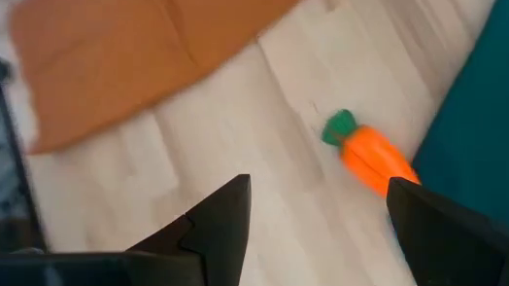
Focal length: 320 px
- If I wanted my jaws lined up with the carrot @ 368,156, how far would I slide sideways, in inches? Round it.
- Just about 2 in right.
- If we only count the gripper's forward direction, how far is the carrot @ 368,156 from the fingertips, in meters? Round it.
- About 0.12 m along the axis.
